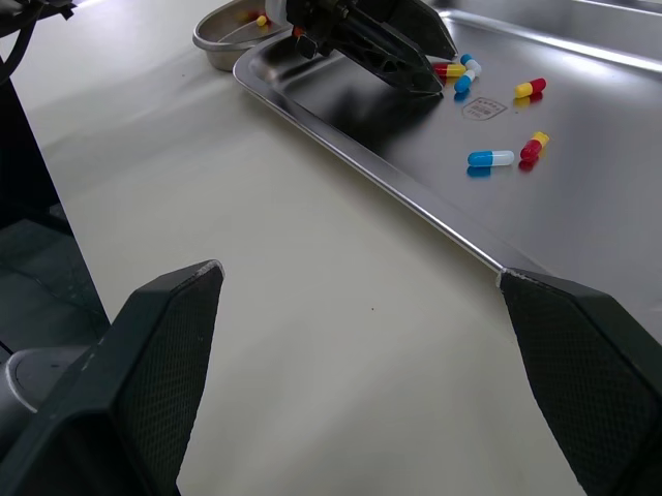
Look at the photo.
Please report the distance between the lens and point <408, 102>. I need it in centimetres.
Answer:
25.2 cm.
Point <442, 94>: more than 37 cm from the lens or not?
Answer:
No.
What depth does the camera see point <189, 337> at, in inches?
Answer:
3.1 in.
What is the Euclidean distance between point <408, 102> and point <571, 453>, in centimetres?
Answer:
22.2 cm.
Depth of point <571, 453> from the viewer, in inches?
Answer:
2.9 in.
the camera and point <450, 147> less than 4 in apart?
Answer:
No.
